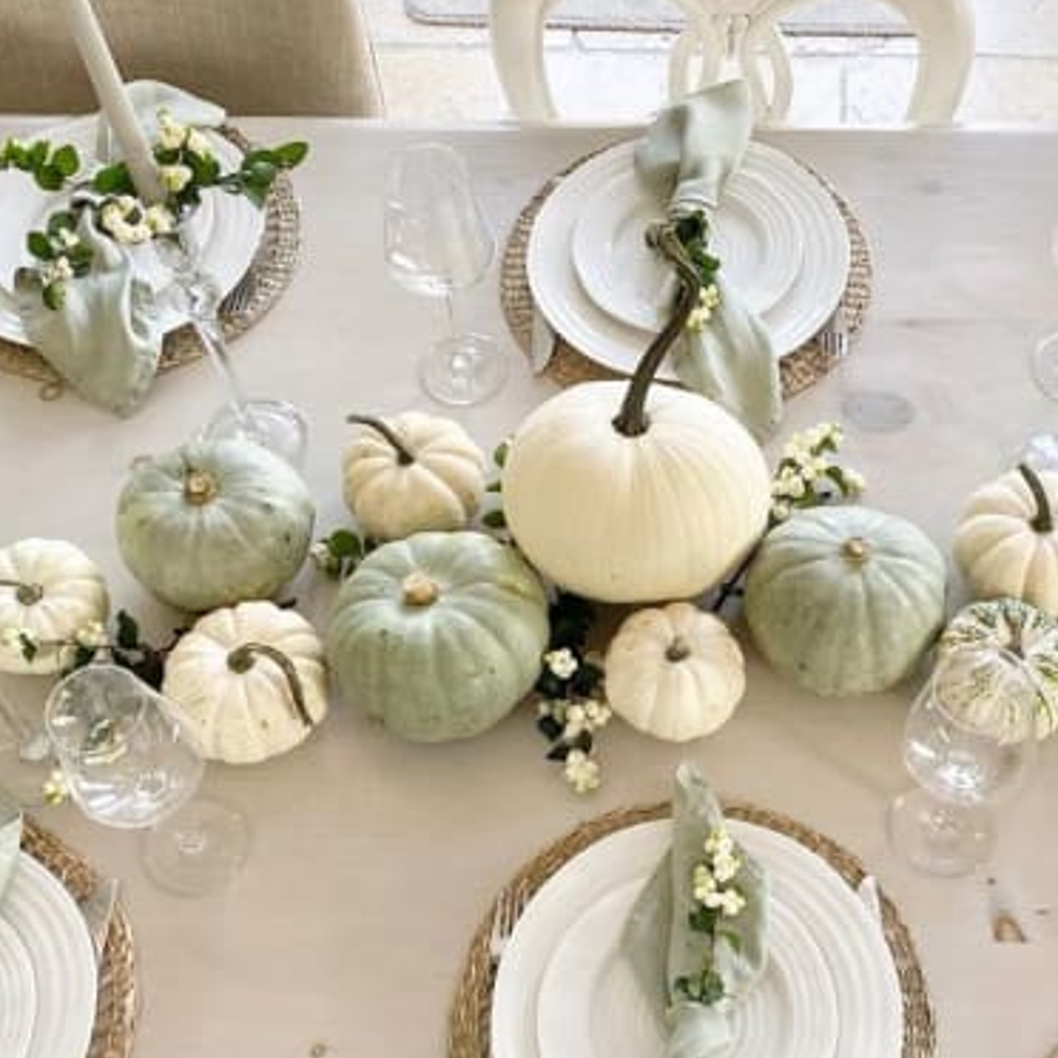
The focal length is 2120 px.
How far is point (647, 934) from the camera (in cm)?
156.3
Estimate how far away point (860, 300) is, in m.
1.913
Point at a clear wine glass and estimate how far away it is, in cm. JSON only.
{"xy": [442, 265], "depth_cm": 176.8}
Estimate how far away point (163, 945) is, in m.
1.606
